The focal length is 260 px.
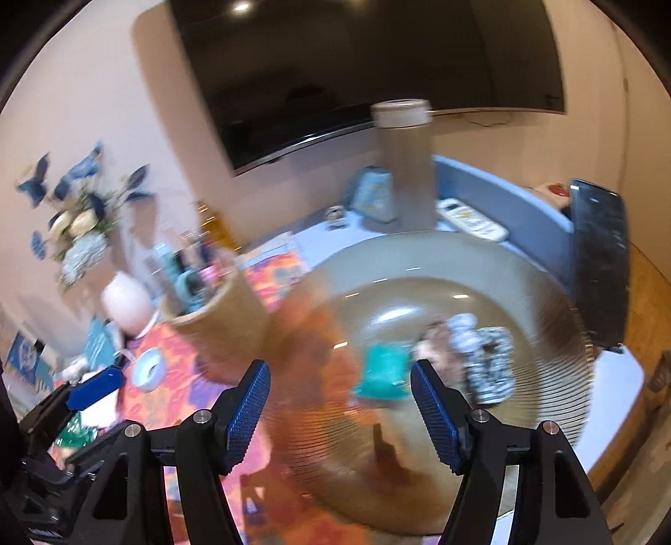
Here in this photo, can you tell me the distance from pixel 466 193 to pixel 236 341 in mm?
403

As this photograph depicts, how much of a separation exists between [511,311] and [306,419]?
9.47 inches

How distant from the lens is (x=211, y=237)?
438mm

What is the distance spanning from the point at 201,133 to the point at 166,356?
37.6 cm

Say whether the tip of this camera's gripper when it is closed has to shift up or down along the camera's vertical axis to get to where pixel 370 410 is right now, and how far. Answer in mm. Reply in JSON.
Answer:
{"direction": "down", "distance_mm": 69}

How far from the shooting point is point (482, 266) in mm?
257

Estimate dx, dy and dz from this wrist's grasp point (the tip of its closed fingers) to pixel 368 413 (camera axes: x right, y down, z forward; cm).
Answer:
(2.7, 7.2, 9.0)

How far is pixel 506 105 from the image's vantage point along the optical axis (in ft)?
1.216

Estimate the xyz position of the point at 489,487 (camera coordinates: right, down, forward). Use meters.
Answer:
(0.038, 0.049, 0.043)

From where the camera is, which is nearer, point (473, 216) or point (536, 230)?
point (536, 230)

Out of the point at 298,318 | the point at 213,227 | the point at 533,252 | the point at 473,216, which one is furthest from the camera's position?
the point at 213,227

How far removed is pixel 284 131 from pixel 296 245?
0.605 ft

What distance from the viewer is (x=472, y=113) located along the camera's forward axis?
46.2 centimetres

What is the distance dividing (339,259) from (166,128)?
0.385 metres

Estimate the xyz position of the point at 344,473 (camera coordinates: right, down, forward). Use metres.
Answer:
(0.005, 0.152, 0.184)

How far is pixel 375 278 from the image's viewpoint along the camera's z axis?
0.946 ft

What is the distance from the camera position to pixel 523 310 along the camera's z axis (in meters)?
0.226

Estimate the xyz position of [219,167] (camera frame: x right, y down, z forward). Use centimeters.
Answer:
(-21.3, -23.1, 38.7)

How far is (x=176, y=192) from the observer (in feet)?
1.243

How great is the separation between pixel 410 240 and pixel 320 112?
232mm

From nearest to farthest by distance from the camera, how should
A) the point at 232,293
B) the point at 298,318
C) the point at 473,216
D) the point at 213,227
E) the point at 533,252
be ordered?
the point at 232,293
the point at 298,318
the point at 533,252
the point at 473,216
the point at 213,227

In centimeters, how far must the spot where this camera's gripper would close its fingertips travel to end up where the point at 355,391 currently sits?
12.0

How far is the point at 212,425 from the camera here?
6.9 cm

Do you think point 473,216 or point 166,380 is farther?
point 473,216

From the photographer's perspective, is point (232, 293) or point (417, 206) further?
point (417, 206)

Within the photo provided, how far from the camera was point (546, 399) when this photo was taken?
174 mm

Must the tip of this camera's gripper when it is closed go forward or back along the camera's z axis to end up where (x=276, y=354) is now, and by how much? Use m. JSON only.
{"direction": "forward", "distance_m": 0.101}
